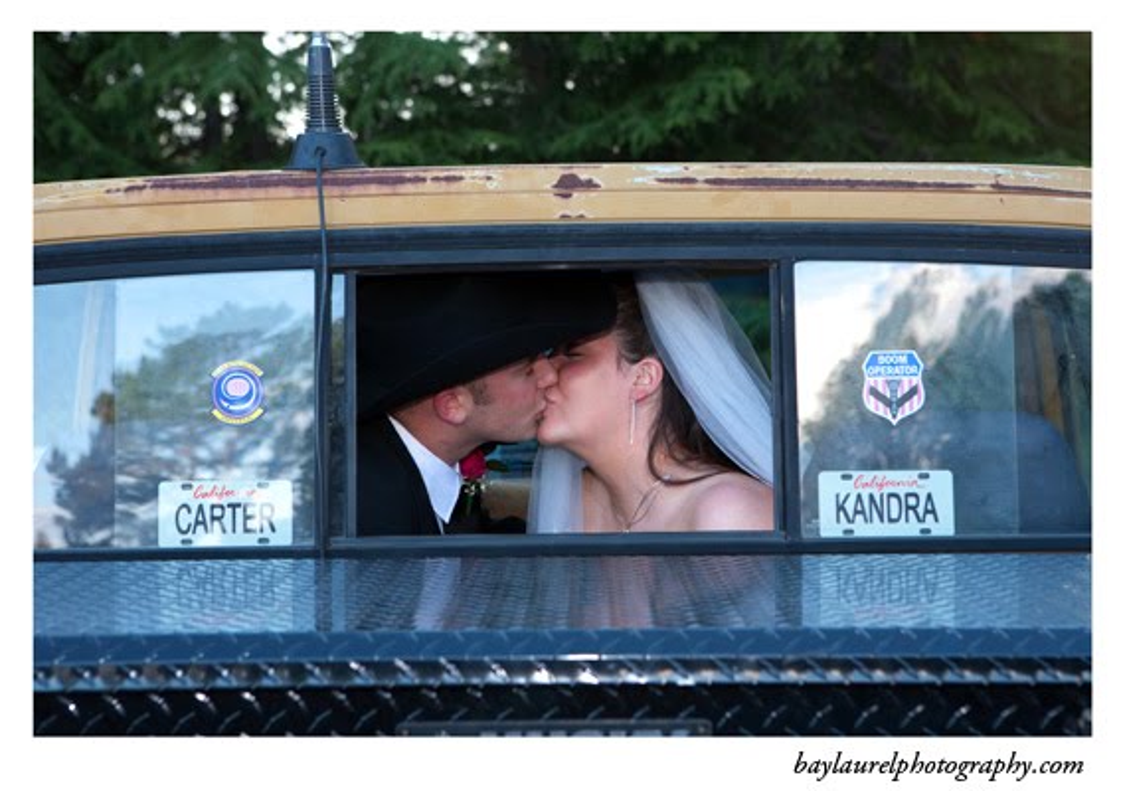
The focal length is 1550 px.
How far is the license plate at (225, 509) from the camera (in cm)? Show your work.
Edges: (157, 513), (294, 513)
Physical size ≈ 30.7 cm
Size in pixels = 294 - 157 = 137 px
Distance = focal length * physical size / size in pixels = 1550 * 30.7 / 137 = 347.3 cm
